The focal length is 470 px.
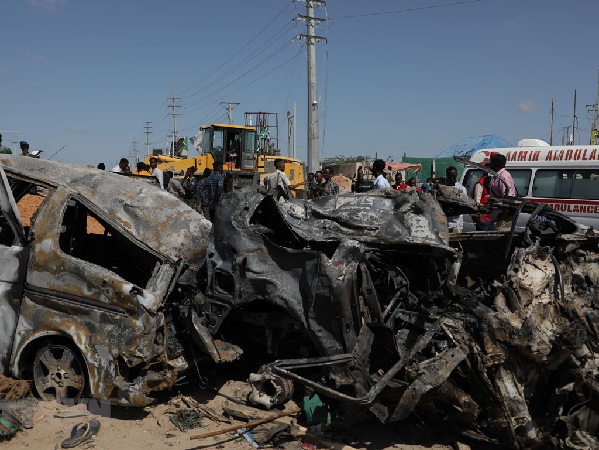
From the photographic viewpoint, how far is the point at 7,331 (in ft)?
12.3

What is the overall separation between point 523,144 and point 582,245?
6.47 metres

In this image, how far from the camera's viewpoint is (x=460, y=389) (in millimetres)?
2938

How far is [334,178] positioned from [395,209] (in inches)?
909

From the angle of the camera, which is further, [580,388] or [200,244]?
[200,244]

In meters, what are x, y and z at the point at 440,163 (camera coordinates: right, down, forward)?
(7.77, -3.39, 25.76)

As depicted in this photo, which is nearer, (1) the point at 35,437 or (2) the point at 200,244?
(1) the point at 35,437

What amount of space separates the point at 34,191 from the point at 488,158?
8322mm

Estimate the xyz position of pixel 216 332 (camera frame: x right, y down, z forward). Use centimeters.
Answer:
(-63, 82, 364)

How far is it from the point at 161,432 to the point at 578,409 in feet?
9.46

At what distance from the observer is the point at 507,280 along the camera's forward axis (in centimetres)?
330

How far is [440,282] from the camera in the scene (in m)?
3.70

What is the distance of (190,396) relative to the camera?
13.5ft

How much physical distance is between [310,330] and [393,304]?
732mm

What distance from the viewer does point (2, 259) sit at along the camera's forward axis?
12.4ft

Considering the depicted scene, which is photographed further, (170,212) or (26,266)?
(170,212)

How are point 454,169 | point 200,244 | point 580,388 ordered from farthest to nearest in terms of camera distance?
point 454,169 → point 200,244 → point 580,388

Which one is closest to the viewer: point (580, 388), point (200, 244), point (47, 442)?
point (580, 388)

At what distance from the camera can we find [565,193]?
8.62 meters

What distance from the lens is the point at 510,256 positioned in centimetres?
420

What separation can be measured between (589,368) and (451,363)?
0.85 m

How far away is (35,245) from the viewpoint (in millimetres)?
3730

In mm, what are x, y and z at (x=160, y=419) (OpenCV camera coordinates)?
(-1099, 1536, 3776)
